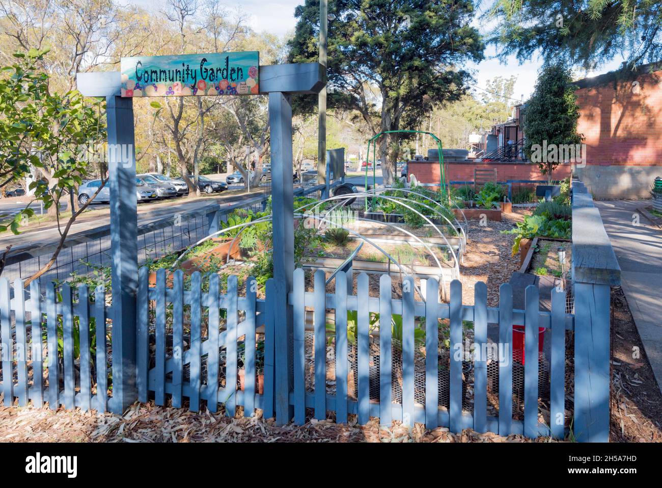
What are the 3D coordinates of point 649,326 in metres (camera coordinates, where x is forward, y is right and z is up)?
(5.45, 3.15, -0.81)

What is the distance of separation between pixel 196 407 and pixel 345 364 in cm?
111

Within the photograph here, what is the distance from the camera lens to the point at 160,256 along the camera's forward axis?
31.7 ft

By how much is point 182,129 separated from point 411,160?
15.7 meters

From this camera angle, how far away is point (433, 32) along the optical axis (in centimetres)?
2738

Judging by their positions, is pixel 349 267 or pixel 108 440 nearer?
pixel 108 440

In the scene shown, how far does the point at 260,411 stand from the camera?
386 centimetres

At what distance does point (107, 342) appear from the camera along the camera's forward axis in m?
4.40

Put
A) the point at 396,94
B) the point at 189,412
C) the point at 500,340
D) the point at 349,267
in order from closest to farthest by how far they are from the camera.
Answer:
the point at 500,340
the point at 189,412
the point at 349,267
the point at 396,94

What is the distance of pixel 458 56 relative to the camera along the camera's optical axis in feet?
92.8

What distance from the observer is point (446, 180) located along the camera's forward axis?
59.7 ft

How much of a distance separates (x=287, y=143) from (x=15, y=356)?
2.95 meters

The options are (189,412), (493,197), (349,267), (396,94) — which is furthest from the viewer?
(396,94)

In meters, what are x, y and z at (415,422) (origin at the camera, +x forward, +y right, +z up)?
(3.59, 0.55, -1.17)

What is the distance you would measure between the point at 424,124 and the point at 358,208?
56.3 m

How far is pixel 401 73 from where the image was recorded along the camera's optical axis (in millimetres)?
27672

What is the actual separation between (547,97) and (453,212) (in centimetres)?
740

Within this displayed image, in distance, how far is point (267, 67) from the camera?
11.4 ft

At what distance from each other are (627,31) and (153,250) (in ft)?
45.8

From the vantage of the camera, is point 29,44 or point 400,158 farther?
point 400,158

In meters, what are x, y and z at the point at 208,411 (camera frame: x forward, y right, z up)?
(3.87, -0.86, -1.18)

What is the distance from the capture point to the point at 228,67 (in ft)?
11.8

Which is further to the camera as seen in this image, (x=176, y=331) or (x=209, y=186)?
(x=209, y=186)
